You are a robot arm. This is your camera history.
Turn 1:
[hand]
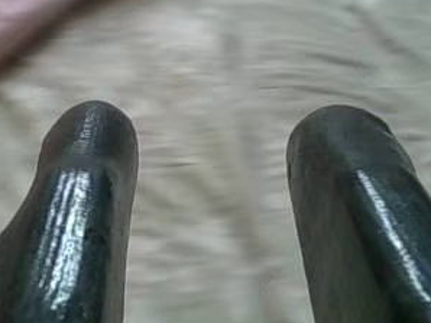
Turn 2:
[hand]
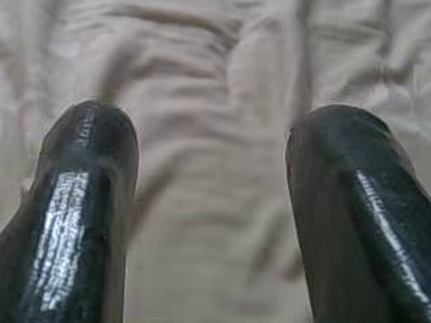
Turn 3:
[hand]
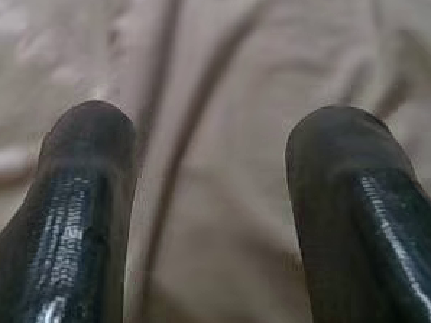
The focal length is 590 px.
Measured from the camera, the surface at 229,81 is 12.9 in away.
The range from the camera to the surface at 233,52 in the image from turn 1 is 22.4 in.
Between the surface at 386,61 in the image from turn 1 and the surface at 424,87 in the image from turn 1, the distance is 1.9 in.
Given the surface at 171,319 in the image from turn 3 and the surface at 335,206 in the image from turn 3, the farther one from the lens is the surface at 171,319 in the image from turn 3.
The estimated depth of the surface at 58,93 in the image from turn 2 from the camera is 15.1 in.
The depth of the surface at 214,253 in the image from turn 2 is 12.9 in.
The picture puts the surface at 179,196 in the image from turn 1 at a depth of 17.6 in.
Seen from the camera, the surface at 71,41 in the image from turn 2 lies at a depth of 16.6 in.
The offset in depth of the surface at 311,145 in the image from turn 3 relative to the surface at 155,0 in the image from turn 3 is -9.7 in.
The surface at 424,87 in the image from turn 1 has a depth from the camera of 23.2 in.
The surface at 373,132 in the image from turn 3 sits 3.5 in from the camera.
